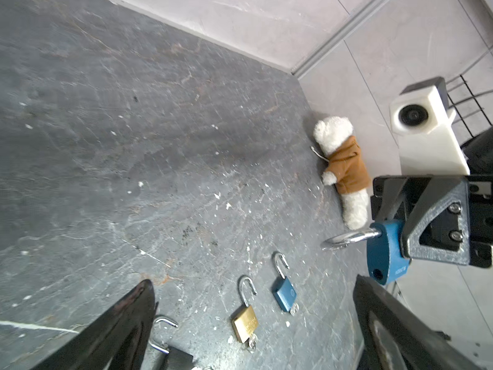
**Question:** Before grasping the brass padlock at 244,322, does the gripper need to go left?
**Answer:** Yes.

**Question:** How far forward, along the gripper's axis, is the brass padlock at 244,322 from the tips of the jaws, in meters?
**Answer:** Something like 0.106 m.

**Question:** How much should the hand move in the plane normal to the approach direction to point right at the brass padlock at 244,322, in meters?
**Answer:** Go 0.016 m left and 0.205 m down.

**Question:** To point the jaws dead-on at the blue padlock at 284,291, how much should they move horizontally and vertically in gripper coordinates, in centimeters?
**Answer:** You'd move 4.6 cm right and 22.5 cm down.

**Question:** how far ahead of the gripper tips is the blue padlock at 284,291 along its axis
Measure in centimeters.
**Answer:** 16.2 cm or so.

